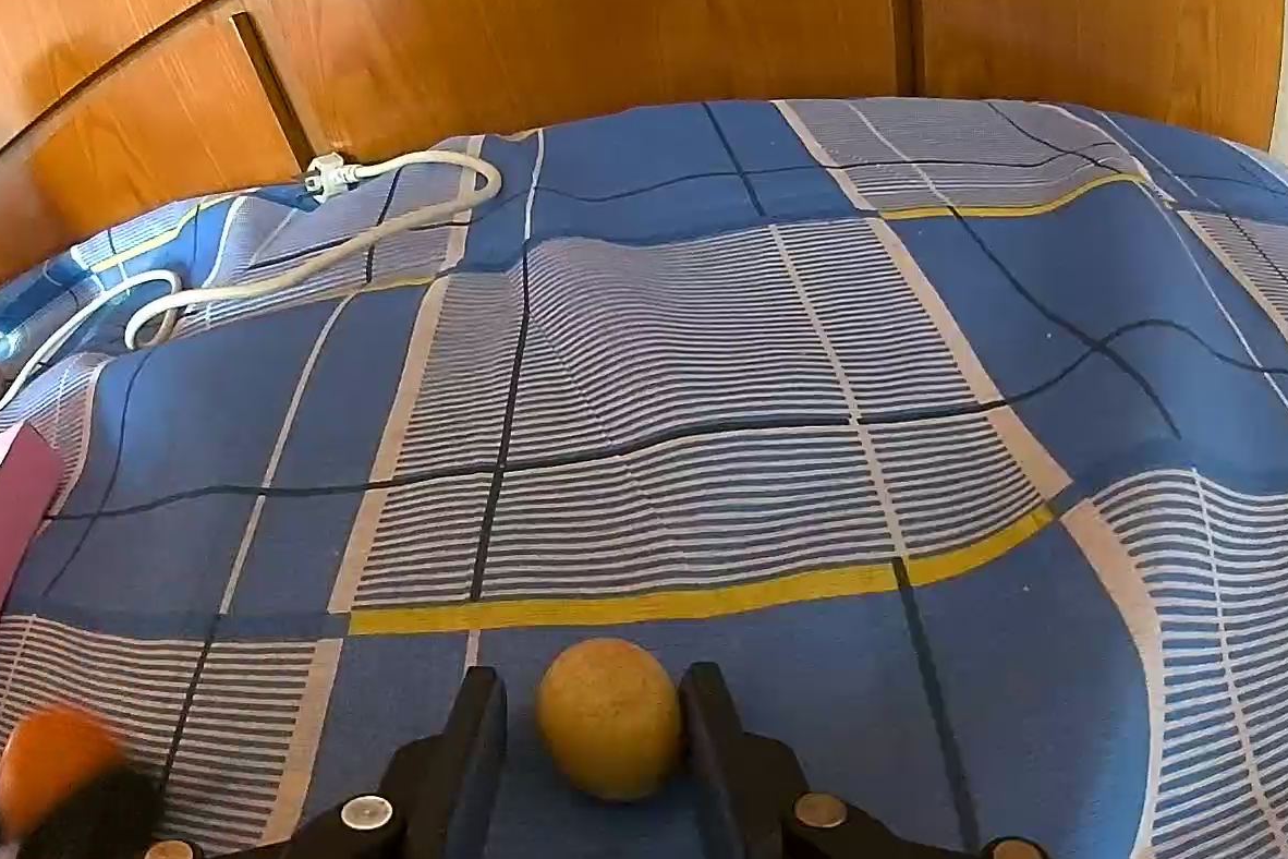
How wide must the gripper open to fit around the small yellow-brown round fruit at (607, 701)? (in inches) about 0.9 in
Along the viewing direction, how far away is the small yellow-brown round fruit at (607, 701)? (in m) about 0.105 m
